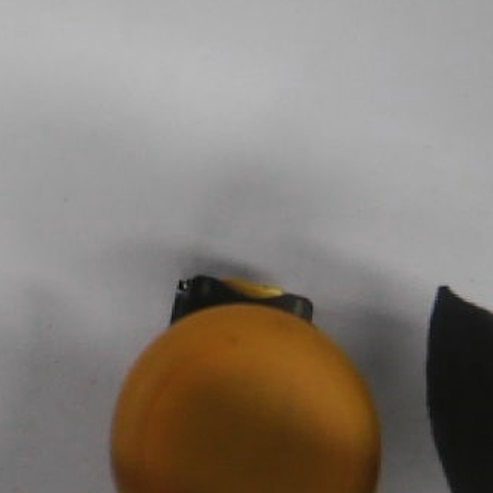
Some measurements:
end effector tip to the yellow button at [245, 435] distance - 0.6 in
